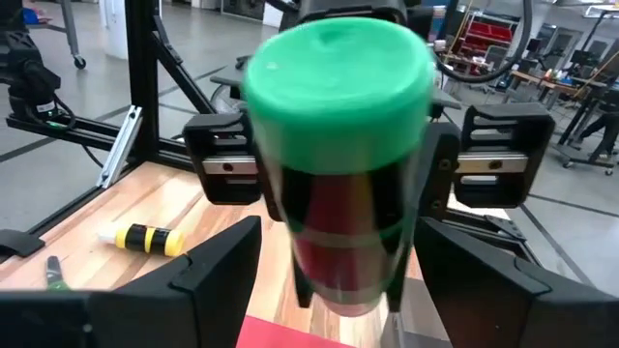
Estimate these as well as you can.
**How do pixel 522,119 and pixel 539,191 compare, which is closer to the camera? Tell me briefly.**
Looks like pixel 522,119.

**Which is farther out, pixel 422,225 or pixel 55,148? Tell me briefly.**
My answer is pixel 55,148.

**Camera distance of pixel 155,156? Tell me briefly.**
Close to 601 millimeters.

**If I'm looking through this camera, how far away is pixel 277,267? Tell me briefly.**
441 millimeters.

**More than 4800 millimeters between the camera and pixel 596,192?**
no

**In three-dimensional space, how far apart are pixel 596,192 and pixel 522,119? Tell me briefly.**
My estimate is 4365 millimeters.

